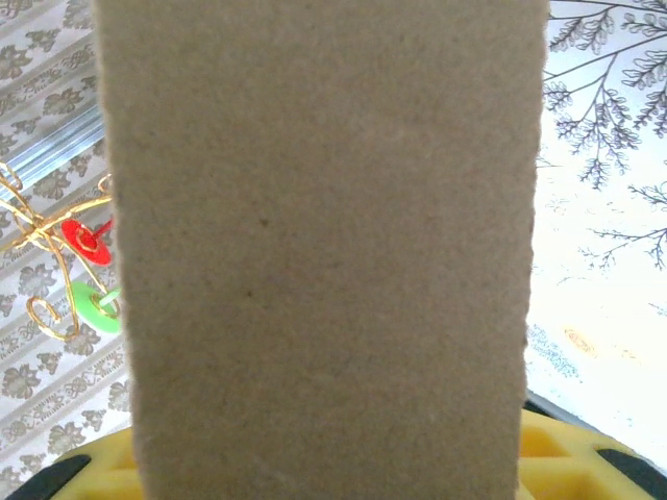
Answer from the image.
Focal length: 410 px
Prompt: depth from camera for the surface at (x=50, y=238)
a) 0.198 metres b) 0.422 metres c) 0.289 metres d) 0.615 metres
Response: b)

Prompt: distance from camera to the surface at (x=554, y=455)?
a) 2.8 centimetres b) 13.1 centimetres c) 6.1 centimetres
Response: c)

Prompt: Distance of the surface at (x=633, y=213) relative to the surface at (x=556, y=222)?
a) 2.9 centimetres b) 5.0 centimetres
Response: b)

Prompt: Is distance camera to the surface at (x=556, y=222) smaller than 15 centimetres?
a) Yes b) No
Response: b)

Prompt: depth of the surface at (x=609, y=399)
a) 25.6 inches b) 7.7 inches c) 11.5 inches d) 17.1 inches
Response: c)

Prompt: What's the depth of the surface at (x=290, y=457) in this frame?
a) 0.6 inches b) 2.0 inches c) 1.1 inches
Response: b)

